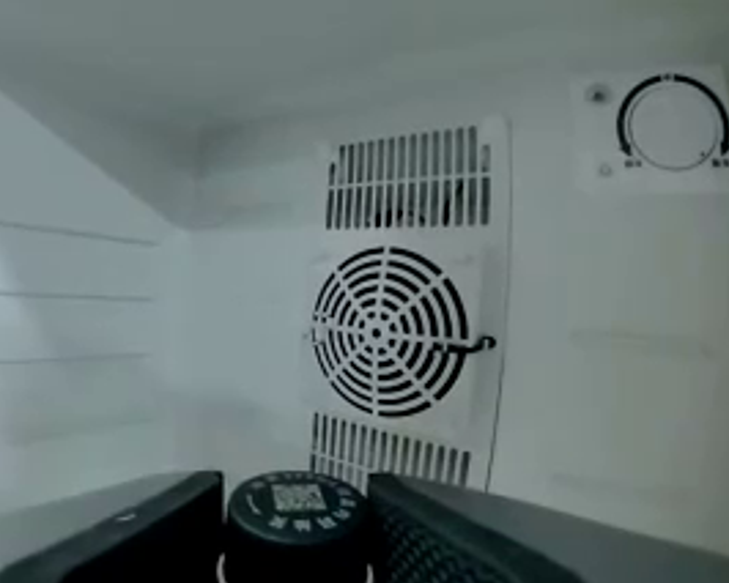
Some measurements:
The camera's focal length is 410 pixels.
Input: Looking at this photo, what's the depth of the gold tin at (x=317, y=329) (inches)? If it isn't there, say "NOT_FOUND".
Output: NOT_FOUND
